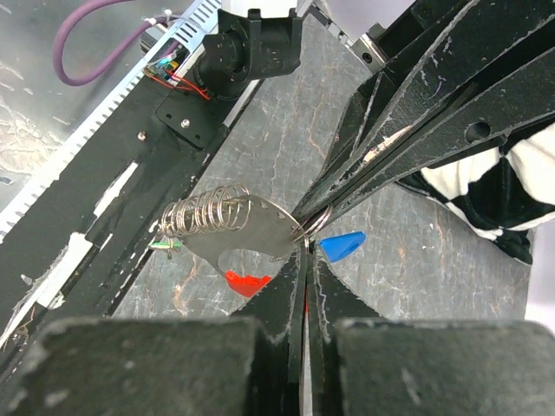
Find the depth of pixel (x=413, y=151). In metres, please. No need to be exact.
Around 0.14 m.
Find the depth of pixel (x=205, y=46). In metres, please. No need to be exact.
Around 0.42 m.
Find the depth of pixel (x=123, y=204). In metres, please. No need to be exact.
Around 0.42 m.
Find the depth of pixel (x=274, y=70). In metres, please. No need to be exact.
Around 0.40 m.
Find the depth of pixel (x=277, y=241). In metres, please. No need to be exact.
Around 0.17 m.
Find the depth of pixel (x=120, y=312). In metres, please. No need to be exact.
Around 0.40 m.
